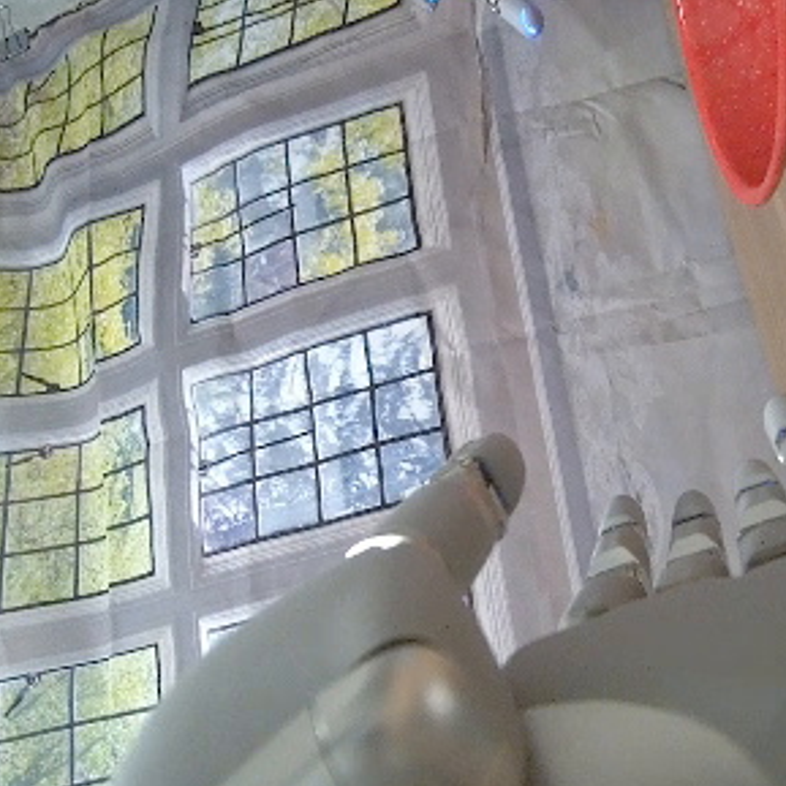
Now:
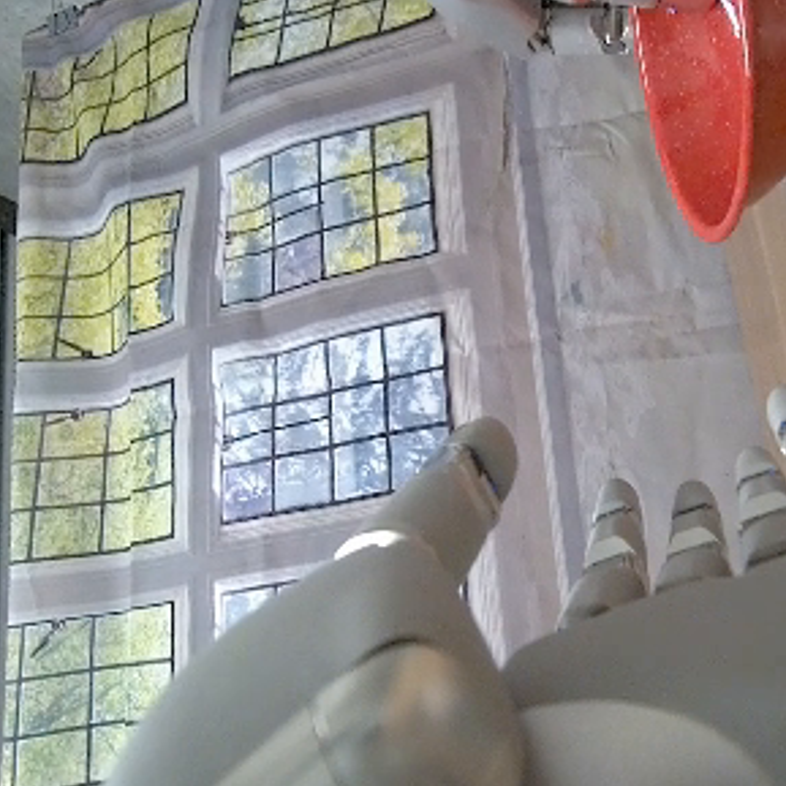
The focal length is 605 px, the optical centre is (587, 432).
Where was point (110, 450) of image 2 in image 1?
[82, 487]
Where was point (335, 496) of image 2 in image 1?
[324, 516]
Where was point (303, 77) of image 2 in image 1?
[266, 77]
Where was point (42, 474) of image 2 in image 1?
[9, 518]
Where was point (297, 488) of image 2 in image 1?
[282, 510]
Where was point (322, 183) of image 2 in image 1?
[291, 185]
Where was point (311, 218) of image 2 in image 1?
[282, 223]
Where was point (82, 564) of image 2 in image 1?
[58, 611]
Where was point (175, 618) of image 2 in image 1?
[160, 662]
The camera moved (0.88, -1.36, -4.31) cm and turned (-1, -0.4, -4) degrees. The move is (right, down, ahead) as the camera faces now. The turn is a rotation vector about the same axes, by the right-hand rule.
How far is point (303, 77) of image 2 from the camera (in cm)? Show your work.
Same point in image 1: (266, 77)
Lens distortion: small, but non-square pixels can throw off triangulation
Depth by eye: about 72.6 cm
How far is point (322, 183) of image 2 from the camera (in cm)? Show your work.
Same point in image 1: (291, 185)
Lens distortion: small, but non-square pixels can throw off triangulation
Depth by eye: about 68.7 cm
